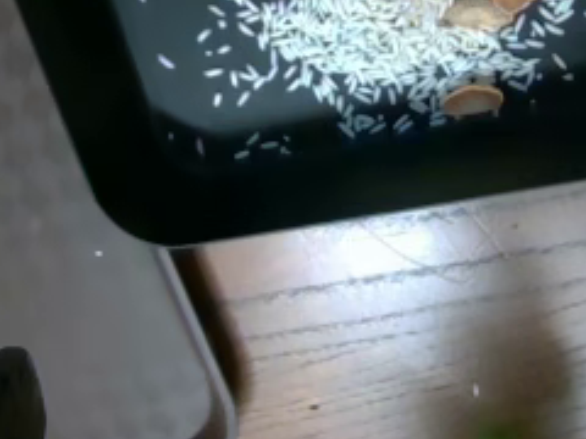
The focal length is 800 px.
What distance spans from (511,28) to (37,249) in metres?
0.207

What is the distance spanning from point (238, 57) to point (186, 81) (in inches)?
0.86

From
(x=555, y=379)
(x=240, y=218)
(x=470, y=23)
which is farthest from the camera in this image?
(x=555, y=379)

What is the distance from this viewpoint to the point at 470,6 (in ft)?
0.810

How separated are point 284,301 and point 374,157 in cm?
7.8

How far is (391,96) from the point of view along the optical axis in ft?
0.883

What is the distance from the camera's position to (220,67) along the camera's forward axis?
277 millimetres

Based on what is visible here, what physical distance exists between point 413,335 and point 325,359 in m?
0.039

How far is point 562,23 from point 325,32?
0.255 feet

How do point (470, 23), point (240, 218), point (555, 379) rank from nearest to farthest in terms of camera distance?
point (470, 23)
point (240, 218)
point (555, 379)

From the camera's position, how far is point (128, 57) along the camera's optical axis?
28.1 cm

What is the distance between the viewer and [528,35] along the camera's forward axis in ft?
0.814

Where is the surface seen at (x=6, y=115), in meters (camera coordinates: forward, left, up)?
(0.305, 0.108, 0.040)

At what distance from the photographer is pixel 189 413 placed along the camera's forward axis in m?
0.359

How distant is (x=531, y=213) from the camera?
0.928ft

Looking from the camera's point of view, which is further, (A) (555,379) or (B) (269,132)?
(A) (555,379)

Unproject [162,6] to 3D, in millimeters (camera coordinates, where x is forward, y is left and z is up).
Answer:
(271, 45, 74)

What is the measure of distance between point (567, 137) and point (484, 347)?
3.95 inches

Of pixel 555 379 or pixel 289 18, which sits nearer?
pixel 289 18

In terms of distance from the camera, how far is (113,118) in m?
0.277

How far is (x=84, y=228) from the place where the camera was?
1.059 feet

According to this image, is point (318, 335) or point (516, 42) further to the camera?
point (318, 335)

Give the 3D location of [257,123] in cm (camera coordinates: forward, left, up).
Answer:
(28.5, 1.2, 3.5)
